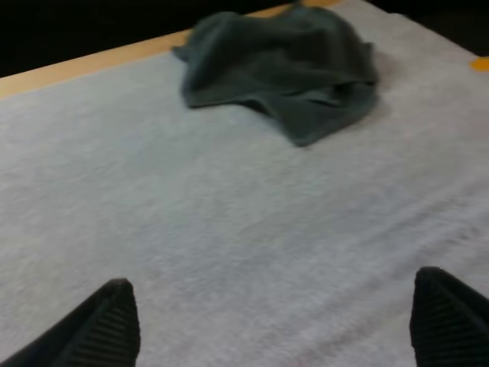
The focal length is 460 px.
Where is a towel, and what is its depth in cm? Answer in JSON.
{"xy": [283, 72], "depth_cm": 60.5}
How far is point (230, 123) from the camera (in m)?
0.592
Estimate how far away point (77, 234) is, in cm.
45.8
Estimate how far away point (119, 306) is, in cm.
9.2
